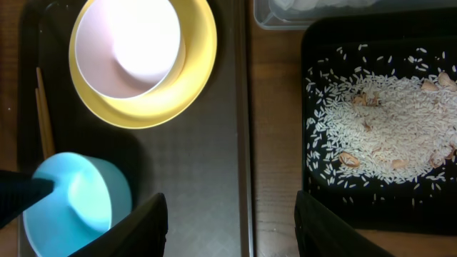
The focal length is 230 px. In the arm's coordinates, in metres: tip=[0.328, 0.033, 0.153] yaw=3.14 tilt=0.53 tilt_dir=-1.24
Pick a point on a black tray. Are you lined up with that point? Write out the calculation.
Black tray: pixel (394, 33)
Where the gripper would land: (254, 170)
Gap right in the image ≈ 0.135 m
Gap up in the image ≈ 0.134 m
Image right, in the arm's axes = (cos(yaw), sin(yaw)) = (cos(3.14), sin(3.14)) = (-1.000, 0.002)
Image up, in the arm's axes = (-sin(yaw), cos(yaw)) = (-0.002, -1.000)
Move = gap right × image right + gap up × image up = 0.135 × (-1.000, 0.002) + 0.134 × (-0.002, -1.000) = (-0.135, -0.134) m
Target = tip + move = (0.328, 0.033) + (-0.135, -0.134) = (0.193, -0.101) m
Distance to move = √((-0.135)² + (-0.134)²) = 0.190 m
Lined up (within 0.02 m)? 0.190 ≥ 0.02, so no
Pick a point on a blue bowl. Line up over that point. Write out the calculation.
Blue bowl: pixel (86, 205)
Where the gripper would land: (254, 170)
Gap right in the image ≈ -0.206 m
Gap up in the image ≈ -0.050 m
Image right, in the arm's axes = (cos(yaw), sin(yaw)) = (cos(3.14), sin(3.14)) = (-1.000, 0.002)
Image up, in the arm's axes = (-sin(yaw), cos(yaw)) = (-0.002, -1.000)
Move = gap right × image right + gap up × image up = -0.206 × (-1.000, 0.002) + (-0.050) × (-0.002, -1.000) = (0.206, 0.050) m
Target = tip + move = (0.328, 0.033) + (0.206, 0.050) = (0.534, 0.083) m
Distance to move = √(0.206² + 0.050²) = 0.212 m
Lined up before moving (within 0.02 m)? 0.212 ≥ 0.02, so no
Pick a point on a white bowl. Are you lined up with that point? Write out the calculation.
White bowl: pixel (131, 49)
Where the gripper would land: (254, 170)
Gap right in the image ≈ -0.149 m
Gap up in the image ≈ 0.142 m
Image right, in the arm's axes = (cos(yaw), sin(yaw)) = (cos(3.14), sin(3.14)) = (-1.000, 0.002)
Image up, in the arm's axes = (-sin(yaw), cos(yaw)) = (-0.002, -1.000)
Move = gap right × image right + gap up × image up = -0.149 × (-1.000, 0.002) + 0.142 × (-0.002, -1.000) = (0.149, -0.142) m
Target = tip + move = (0.328, 0.033) + (0.149, -0.142) = (0.477, -0.109) m
Distance to move = √(0.149² + (-0.142)²) = 0.206 m
Lined up (within 0.02 m)? 0.206 ≥ 0.02, so no
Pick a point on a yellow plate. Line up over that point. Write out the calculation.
Yellow plate: pixel (143, 111)
Where the gripper would land: (254, 170)
Gap right in the image ≈ -0.131 m
Gap up in the image ≈ 0.066 m
Image right, in the arm's axes = (cos(yaw), sin(yaw)) = (cos(3.14), sin(3.14)) = (-1.000, 0.002)
Image up, in the arm's axes = (-sin(yaw), cos(yaw)) = (-0.002, -1.000)
Move = gap right × image right + gap up × image up = -0.131 × (-1.000, 0.002) + 0.066 × (-0.002, -1.000) = (0.131, -0.066) m
Target = tip + move = (0.328, 0.033) + (0.131, -0.066) = (0.459, -0.033) m
Distance to move = √(0.131² + (-0.066)²) = 0.147 m
Lined up before moving (within 0.02 m)? 0.147 ≥ 0.02, so no
